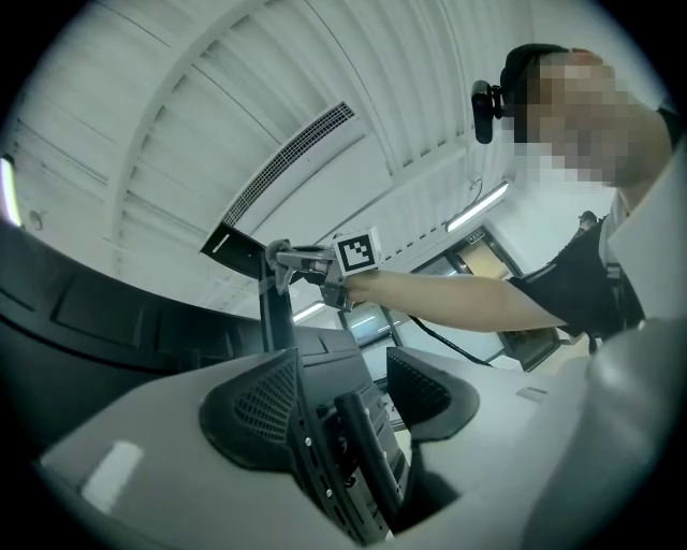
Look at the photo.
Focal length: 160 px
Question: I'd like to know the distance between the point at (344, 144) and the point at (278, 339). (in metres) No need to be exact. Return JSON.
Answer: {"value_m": 1.15}

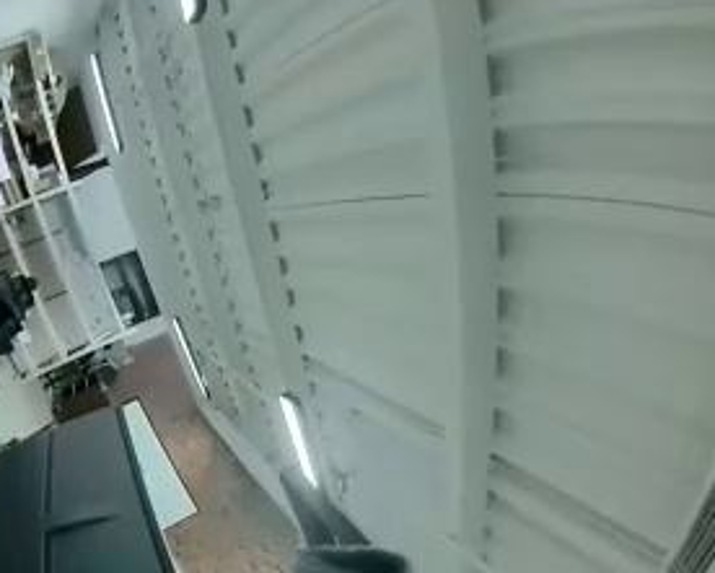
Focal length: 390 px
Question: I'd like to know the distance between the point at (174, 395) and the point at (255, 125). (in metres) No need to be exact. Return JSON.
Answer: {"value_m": 4.09}

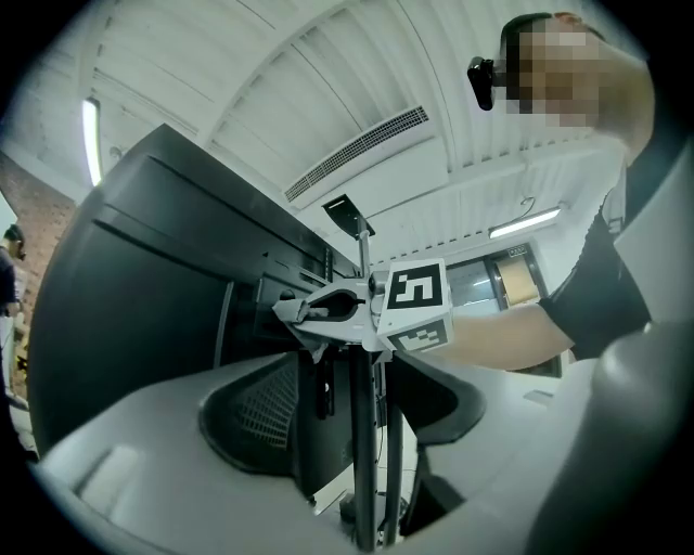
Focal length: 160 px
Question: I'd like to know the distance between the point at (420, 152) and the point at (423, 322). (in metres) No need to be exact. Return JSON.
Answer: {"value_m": 1.45}

